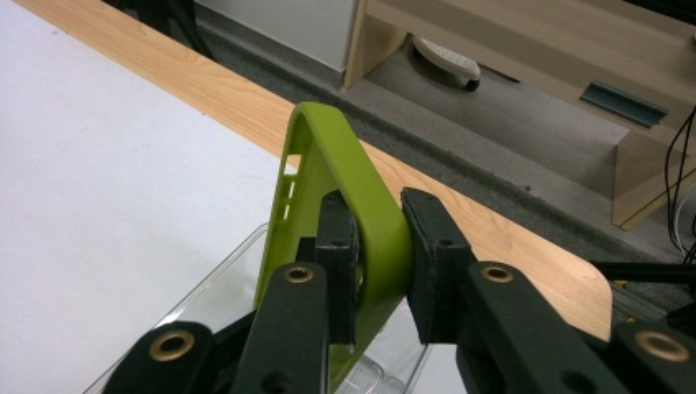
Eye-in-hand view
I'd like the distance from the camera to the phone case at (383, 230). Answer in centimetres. 8.6 cm
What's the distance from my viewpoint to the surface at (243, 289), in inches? 9.2 in
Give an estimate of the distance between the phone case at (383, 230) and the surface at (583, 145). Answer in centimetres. 187.8 cm
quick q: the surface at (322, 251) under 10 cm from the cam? yes
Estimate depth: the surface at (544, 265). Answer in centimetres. 31.8 cm
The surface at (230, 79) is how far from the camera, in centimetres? 41.7 cm
